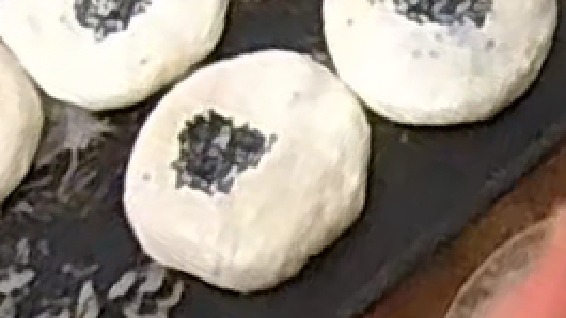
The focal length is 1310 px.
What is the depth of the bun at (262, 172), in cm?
56.3
